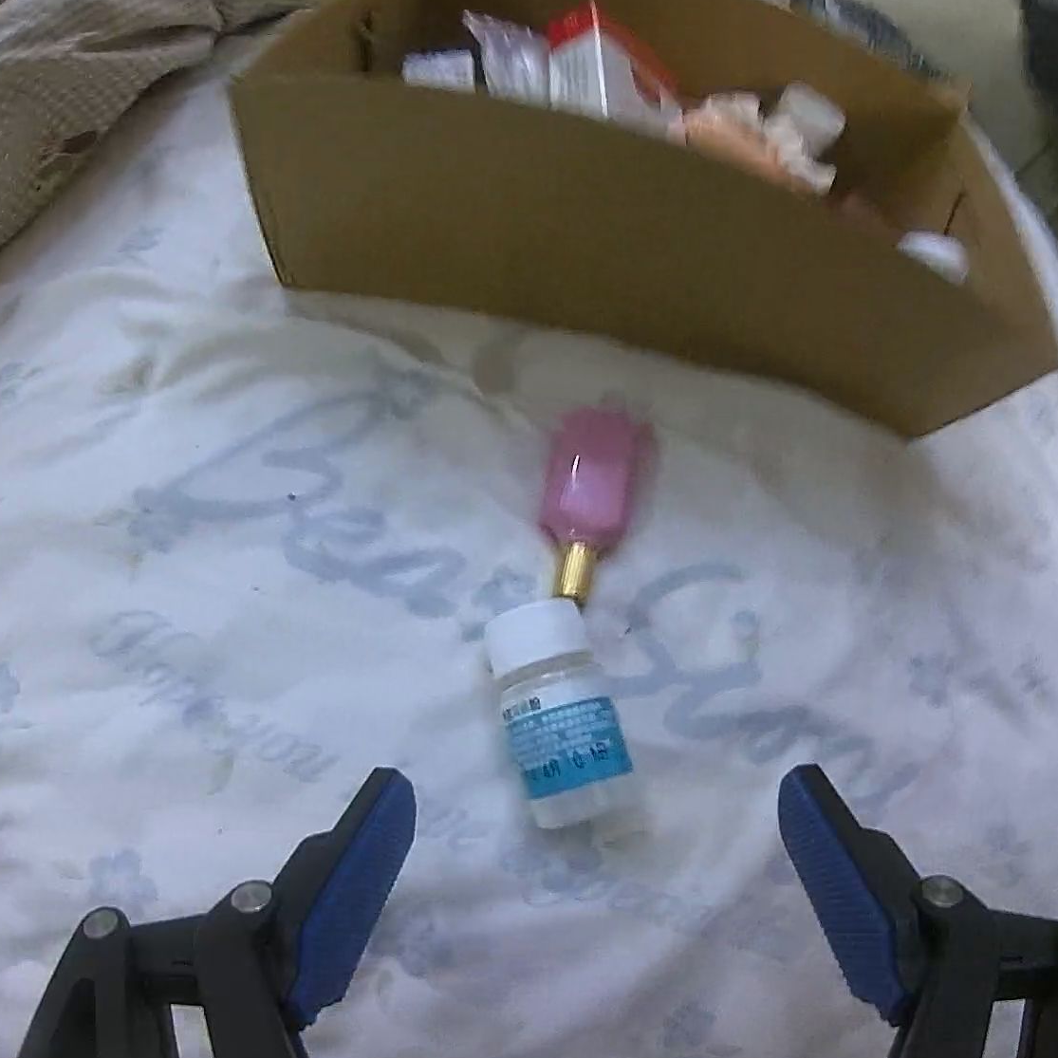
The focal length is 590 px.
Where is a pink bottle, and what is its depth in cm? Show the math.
Position in the image: (596, 447)
Edge pixels: (544, 491), (629, 516)
Span in pixels = √((629 - 544)² + (516 - 491)²) = 89 px
True span ≈ 2.5 cm
Depth = focal length × true span / span in pixels = 590 × 2.5 / 89 = 16.6 cm
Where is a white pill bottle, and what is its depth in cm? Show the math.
Position in the image: (559, 717)
Edge pixels: (523, 605), (589, 818)
Span in pixels = √((589 - 523)² + (818 - 605)²) = 223 px
True span ≈ 5.4 cm
Depth = focal length × true span / span in pixels = 590 × 5.4 / 223 = 14.3 cm
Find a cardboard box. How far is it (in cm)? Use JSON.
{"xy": [396, 191], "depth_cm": 12.7}
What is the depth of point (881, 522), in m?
0.208
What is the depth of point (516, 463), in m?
0.170
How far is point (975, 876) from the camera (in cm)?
17.7
